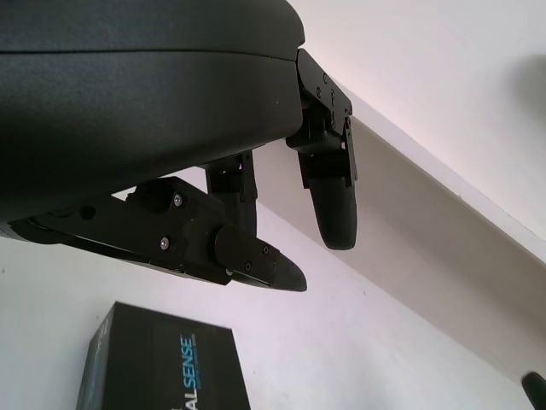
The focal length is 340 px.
Next: the point at column 343, row 68 or the point at column 471, row 342, which is closer to the camera?
The point at column 343, row 68
Report the depth value at the point at column 368, row 33. Roughly is fine.
Approx. 453 millimetres
what depth is the point at column 462, row 339 at
Roughly is fine.
Approx. 543 millimetres
